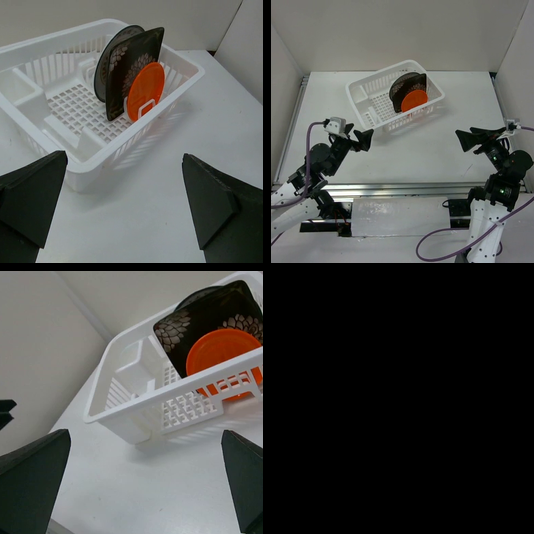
How far apart sideways are the gripper tips and the rack seen at (136,399), and in what direction in metres? Reply in plain English. It comes to 0.030 metres left.
How much approach distance remains between the fingertips and the rack seen at (136,399) in metres? Reply in plain English. That'd be 0.237 metres.
